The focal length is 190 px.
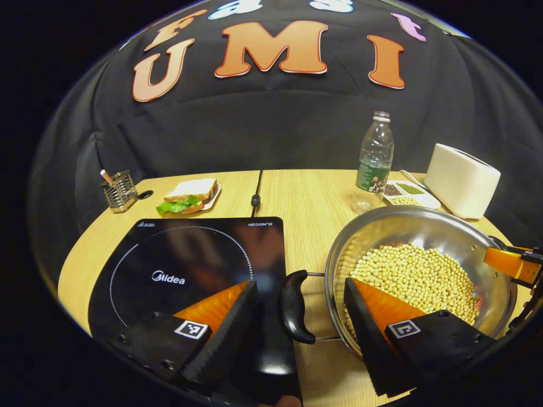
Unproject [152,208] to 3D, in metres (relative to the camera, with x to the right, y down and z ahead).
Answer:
(-0.323, 0.015, 0.414)

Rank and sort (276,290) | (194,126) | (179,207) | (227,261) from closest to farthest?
(276,290)
(227,261)
(179,207)
(194,126)

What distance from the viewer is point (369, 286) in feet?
0.383

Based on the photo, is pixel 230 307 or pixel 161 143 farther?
pixel 161 143

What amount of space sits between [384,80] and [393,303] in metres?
0.658

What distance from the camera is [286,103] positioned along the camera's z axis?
0.486 metres

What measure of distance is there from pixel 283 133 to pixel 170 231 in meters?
0.471

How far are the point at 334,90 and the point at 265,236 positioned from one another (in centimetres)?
52.3

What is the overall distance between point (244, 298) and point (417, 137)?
2.322 ft

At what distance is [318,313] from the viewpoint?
0.550 ft

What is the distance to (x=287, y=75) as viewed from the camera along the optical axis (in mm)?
424

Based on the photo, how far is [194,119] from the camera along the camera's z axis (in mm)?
541

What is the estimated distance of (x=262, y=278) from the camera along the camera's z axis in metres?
0.174

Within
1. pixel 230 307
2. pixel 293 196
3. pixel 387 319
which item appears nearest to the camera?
pixel 387 319

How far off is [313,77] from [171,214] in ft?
1.892

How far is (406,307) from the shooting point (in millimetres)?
75

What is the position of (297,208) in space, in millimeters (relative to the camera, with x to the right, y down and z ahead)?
(53, 13, 367)

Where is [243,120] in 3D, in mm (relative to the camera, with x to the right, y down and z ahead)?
(-102, -307, 539)

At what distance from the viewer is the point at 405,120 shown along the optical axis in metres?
0.425

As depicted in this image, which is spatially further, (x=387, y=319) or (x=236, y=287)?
(x=236, y=287)

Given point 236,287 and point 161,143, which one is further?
point 161,143

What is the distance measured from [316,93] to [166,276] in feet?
1.993

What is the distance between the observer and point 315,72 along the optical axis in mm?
404
